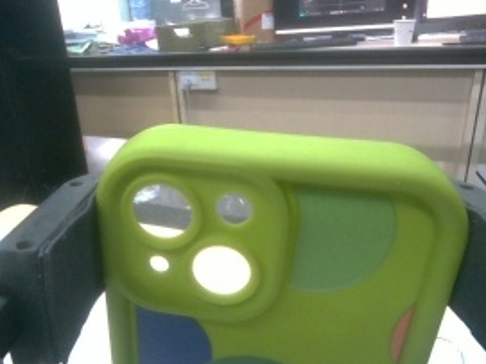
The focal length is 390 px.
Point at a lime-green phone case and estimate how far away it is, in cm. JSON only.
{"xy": [284, 237], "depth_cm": 7.5}
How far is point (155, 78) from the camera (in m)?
1.77
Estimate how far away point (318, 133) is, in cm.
162.3
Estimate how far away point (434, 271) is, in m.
0.08
